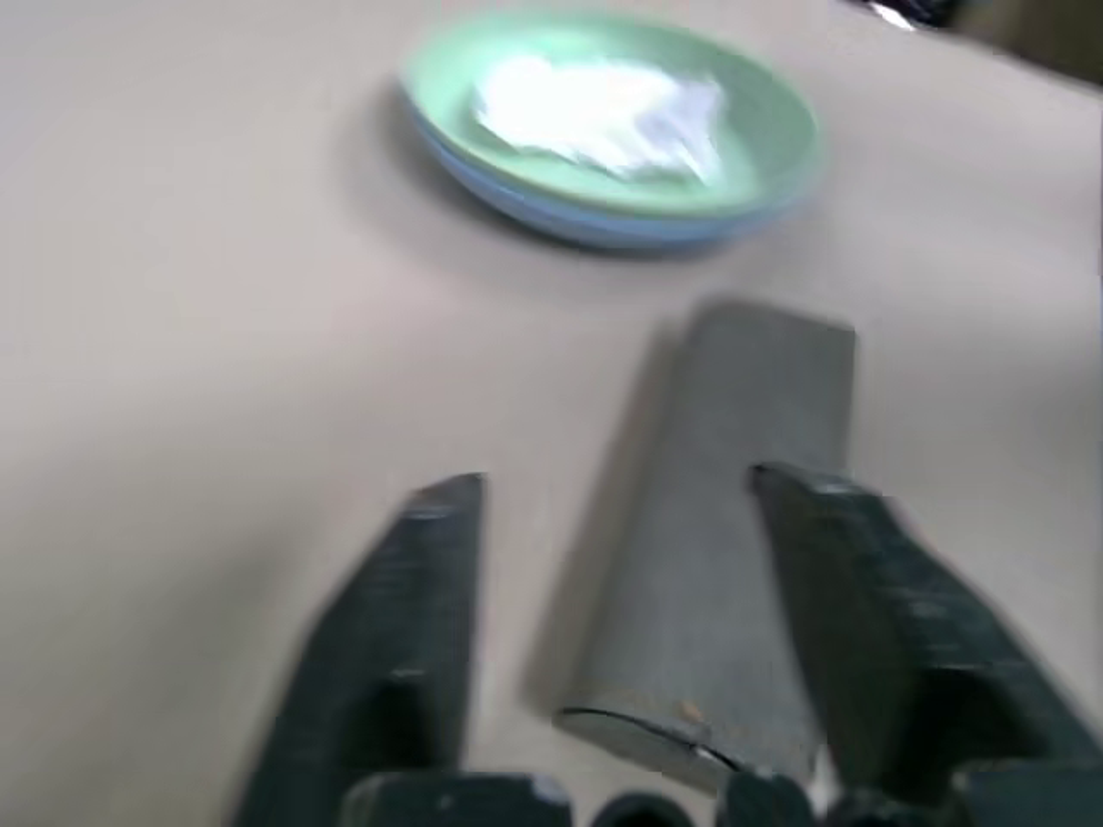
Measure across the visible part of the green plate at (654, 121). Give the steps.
Physical size: about 18.1 cm
Edges: (406, 66), (817, 157)
Apparent size = sqrt((817 - 406)^2 + (157 - 66)^2) = 421 px
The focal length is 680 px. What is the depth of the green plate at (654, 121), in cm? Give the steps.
Distance = focal length * physical size / apparent size = 680 * 18.1 / 421 = 29.2 cm
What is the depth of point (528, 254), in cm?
26.3
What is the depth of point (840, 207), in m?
0.324
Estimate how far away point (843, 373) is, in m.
0.229
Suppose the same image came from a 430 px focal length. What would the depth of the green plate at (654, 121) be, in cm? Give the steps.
Distance = focal length * physical size / apparent size = 430 * 18.1 / 421 = 18.5 cm
